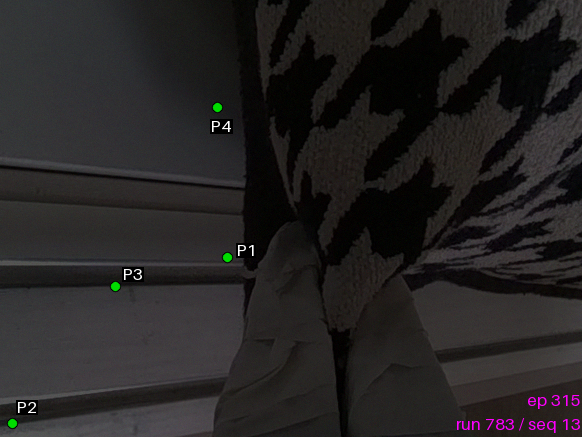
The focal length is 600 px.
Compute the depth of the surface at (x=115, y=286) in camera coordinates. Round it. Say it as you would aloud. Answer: nineteen centimetres
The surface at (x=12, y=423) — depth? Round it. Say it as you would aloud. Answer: seventeen centimetres
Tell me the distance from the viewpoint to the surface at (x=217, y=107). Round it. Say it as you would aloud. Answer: twenty centimetres
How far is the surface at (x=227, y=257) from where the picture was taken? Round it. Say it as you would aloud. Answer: twenty-two centimetres
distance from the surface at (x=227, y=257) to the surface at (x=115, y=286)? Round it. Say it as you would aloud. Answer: four centimetres
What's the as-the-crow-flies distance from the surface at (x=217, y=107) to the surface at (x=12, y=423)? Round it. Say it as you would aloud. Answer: twelve centimetres
